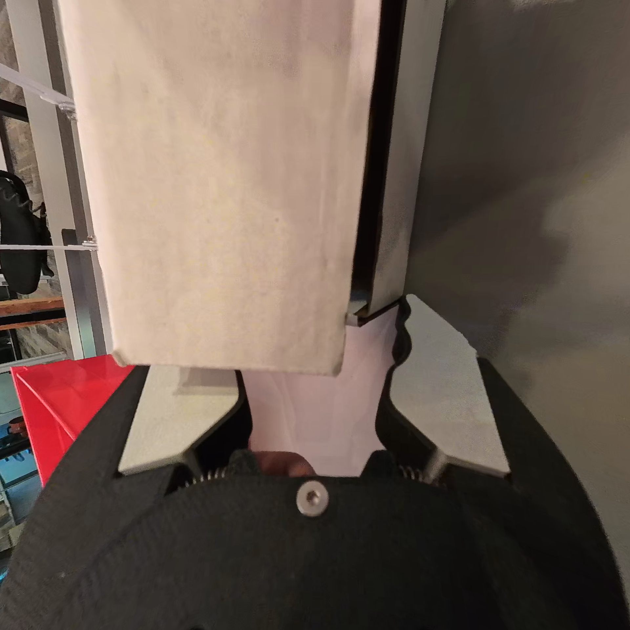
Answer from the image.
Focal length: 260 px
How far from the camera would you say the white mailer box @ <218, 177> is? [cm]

About 5.1 centimetres.

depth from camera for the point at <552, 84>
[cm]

Around 9.7 centimetres.

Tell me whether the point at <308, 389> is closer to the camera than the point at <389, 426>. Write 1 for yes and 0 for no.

0

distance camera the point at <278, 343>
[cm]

It's about 6.0 centimetres away.

